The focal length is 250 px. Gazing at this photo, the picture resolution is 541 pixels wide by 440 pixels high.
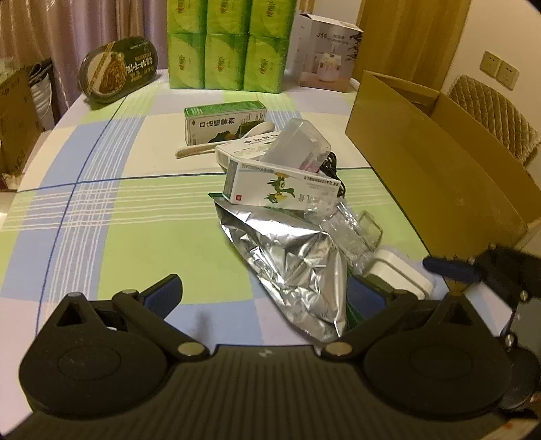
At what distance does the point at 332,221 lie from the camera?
0.232 meters

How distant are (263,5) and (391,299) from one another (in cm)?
52.0

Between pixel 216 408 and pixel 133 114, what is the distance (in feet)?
1.628

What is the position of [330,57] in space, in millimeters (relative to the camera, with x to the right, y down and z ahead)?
(166, -418, 550)

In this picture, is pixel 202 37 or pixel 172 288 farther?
pixel 202 37

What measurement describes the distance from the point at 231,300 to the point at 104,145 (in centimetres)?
32.5

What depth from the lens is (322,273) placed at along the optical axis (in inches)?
7.83

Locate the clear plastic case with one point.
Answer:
[294,149]

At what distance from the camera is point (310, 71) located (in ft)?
1.843

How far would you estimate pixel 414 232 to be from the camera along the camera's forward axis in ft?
1.007

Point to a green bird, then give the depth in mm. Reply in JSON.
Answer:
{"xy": [280, 191], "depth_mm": 249}

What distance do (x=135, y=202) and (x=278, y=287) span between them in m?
0.198

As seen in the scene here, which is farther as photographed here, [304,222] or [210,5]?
[210,5]

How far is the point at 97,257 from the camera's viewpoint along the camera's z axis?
220 mm

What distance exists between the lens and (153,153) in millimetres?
338

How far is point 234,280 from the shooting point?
0.231 metres

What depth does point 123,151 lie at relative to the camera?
1.098 feet

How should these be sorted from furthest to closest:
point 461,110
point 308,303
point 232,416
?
point 461,110 → point 308,303 → point 232,416

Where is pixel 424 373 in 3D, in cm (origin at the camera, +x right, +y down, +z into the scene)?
(3.8, 3.8, 4.4)
